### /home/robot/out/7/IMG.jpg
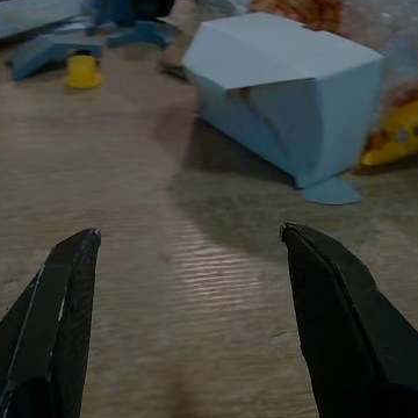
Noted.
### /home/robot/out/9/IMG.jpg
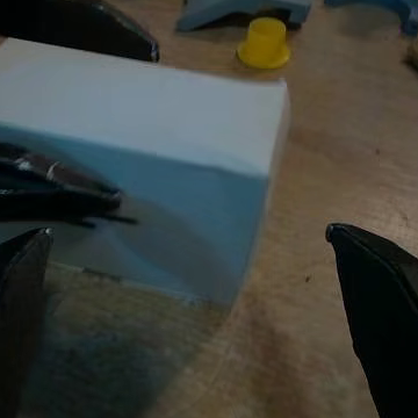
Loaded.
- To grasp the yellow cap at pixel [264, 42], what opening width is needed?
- ~26 millimetres.
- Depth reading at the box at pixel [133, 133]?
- ~122 millimetres.
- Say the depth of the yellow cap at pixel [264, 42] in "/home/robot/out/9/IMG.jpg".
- ~251 millimetres.
